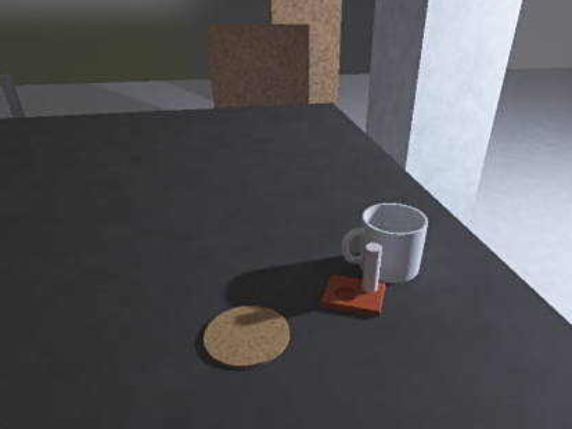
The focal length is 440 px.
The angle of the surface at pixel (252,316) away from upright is 90°.
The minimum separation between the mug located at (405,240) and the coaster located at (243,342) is 12 centimetres.
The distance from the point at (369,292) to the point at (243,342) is 17 centimetres.
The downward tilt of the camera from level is 28°.
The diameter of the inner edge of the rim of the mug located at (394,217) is 8 centimetres.
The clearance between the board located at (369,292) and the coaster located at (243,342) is 5 centimetres.
